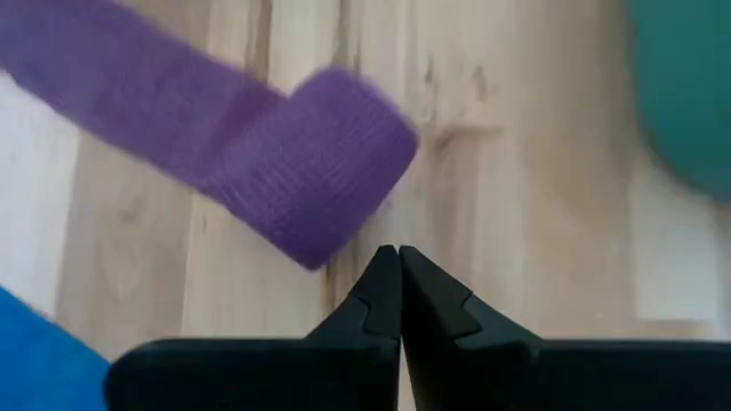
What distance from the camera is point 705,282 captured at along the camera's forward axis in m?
0.157

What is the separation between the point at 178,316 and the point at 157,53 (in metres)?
0.105

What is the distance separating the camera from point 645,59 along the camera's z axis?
0.511 feet

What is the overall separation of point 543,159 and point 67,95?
19.4 cm

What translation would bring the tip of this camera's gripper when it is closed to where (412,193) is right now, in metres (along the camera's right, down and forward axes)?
(0.010, -0.022, 0.041)

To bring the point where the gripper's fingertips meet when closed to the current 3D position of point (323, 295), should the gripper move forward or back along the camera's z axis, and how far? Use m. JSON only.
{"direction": "forward", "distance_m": 0.032}

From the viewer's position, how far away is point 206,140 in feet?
0.476

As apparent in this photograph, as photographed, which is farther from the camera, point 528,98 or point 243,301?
point 528,98

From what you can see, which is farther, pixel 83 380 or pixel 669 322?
pixel 669 322

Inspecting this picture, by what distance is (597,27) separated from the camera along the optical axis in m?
0.170

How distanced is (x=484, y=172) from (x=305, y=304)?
90 millimetres

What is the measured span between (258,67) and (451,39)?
0.278ft

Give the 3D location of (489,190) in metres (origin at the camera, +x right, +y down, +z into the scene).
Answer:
(0.053, -0.005, 0.154)

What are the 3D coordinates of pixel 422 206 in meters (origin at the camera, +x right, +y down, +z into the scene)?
(0.024, 0.001, 0.150)

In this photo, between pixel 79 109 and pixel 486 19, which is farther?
pixel 486 19

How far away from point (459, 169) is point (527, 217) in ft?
0.113

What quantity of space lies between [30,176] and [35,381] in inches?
2.89

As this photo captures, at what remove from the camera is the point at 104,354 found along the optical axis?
0.428 ft

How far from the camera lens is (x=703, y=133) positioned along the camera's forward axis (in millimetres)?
138

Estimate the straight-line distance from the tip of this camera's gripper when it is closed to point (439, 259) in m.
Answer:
0.043

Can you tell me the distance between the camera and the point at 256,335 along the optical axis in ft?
0.449

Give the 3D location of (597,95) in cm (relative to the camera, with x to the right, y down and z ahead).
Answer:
(10.6, -4.9, 16.5)

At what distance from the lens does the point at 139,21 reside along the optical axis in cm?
15.0

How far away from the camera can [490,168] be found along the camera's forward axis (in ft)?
0.509

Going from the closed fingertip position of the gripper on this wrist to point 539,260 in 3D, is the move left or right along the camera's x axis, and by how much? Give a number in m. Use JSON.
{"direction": "right", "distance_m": 0.062}
